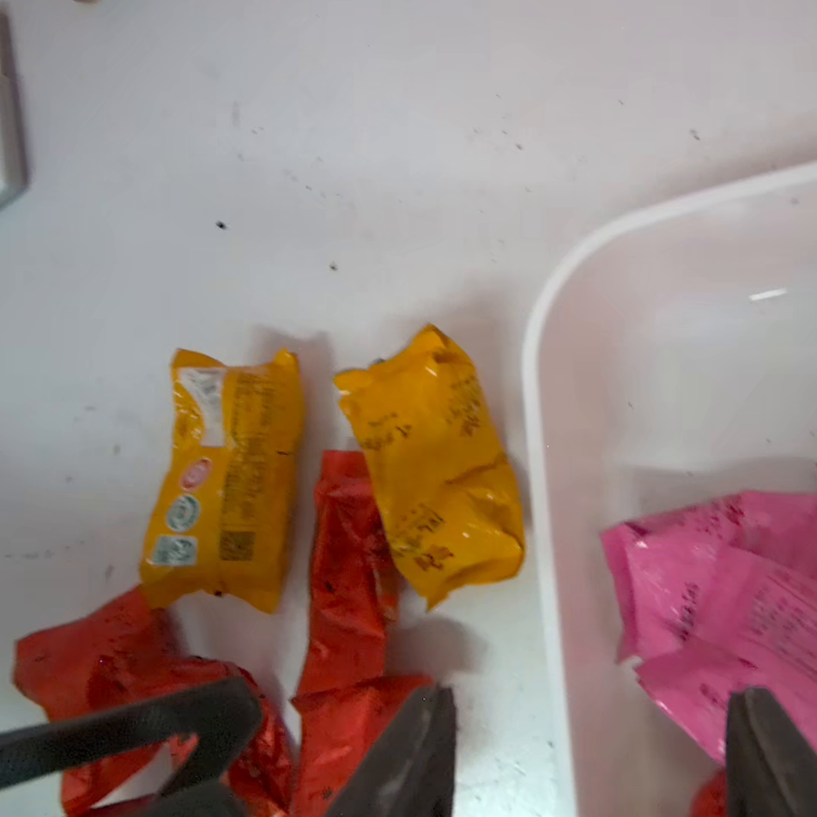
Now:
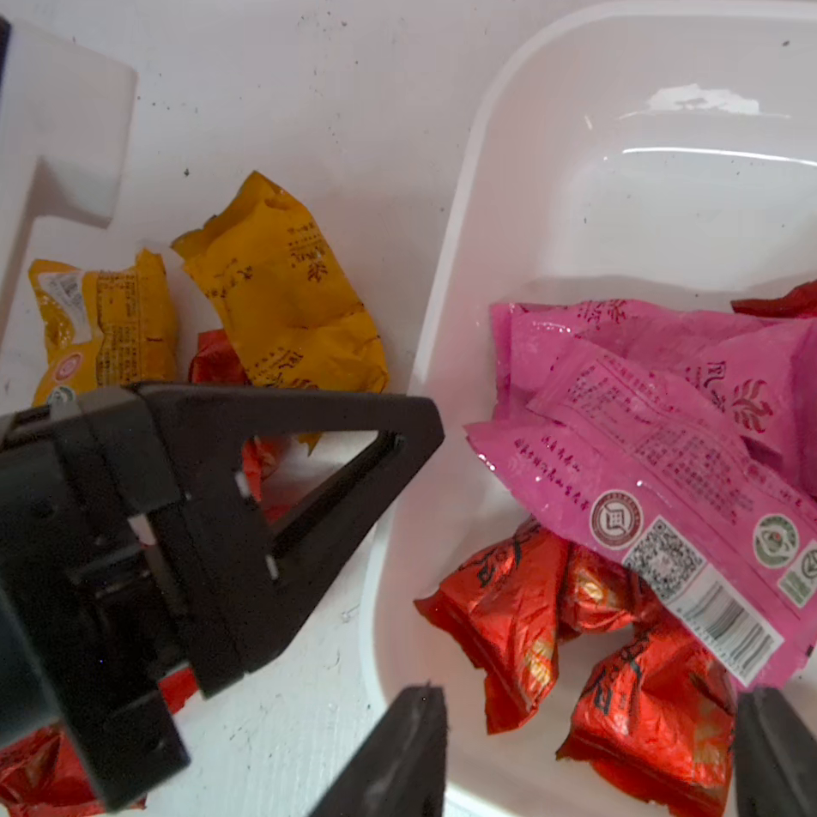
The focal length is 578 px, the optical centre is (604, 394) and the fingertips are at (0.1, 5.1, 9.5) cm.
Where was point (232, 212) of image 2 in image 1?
[400, 361]
